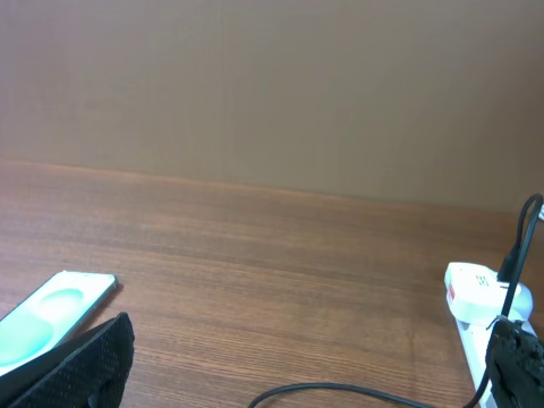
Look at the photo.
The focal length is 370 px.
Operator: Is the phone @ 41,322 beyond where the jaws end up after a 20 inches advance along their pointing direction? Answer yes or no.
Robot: no
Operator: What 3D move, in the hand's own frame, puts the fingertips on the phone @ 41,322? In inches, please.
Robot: left: 9.5 / down: 6.3 / forward: 7.0
